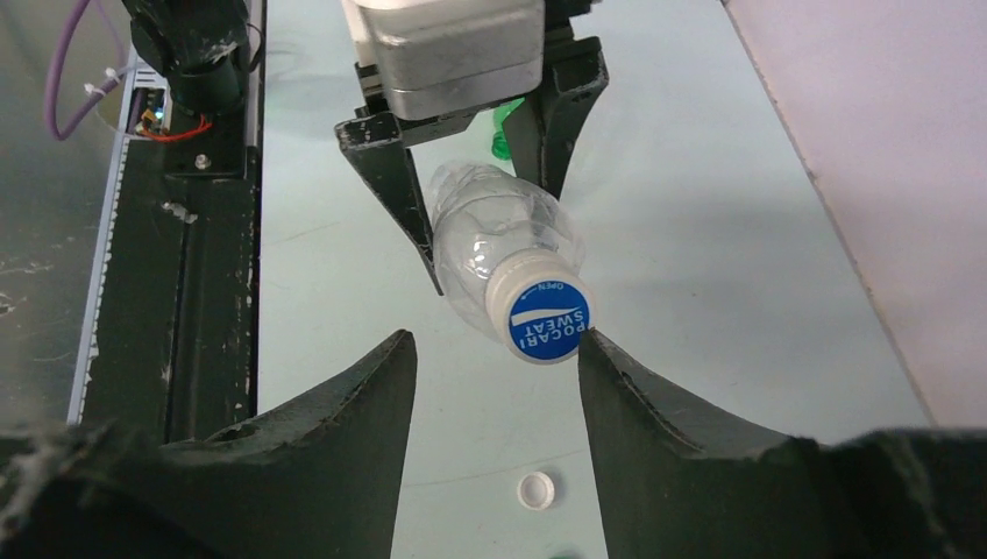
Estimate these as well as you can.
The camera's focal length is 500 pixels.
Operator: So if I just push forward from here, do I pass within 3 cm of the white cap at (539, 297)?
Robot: Yes.
